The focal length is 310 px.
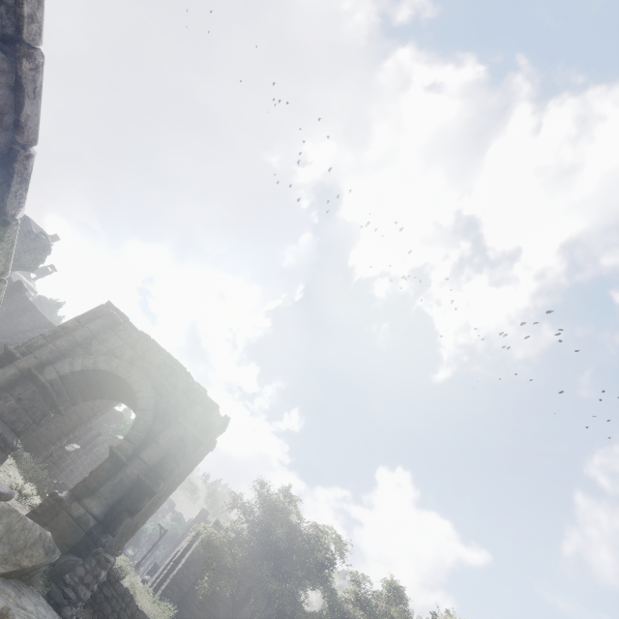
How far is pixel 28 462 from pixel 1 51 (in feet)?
64.1

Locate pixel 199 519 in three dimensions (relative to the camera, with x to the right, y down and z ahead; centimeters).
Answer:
(-1894, 3630, 5341)

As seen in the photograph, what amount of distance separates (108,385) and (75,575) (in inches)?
281

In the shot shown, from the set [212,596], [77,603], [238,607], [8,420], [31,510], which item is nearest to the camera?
[77,603]

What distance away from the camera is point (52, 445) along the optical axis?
18.7 meters

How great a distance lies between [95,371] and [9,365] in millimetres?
2566

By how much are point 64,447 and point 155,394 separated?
49.2ft

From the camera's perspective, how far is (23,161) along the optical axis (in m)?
2.58

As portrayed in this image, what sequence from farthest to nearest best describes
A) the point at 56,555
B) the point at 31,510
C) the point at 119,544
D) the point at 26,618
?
the point at 31,510 > the point at 119,544 > the point at 56,555 > the point at 26,618

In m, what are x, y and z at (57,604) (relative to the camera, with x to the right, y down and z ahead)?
(-5.49, 6.42, 6.75)

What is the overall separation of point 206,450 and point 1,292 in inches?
318

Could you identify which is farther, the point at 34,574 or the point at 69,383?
the point at 69,383

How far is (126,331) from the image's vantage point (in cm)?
1343

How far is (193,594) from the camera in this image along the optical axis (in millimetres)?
21234

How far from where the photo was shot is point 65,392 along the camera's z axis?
12.2m

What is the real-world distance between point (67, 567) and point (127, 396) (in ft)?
20.1

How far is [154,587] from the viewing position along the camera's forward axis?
2397cm

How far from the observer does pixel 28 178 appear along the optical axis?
2.70 metres

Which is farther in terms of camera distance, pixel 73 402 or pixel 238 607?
pixel 238 607

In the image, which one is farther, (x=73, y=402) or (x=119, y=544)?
(x=73, y=402)

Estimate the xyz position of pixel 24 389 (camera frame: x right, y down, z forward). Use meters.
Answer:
(-9.98, 2.80, 10.84)

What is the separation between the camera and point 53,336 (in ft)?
40.3

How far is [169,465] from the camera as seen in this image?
1090 centimetres
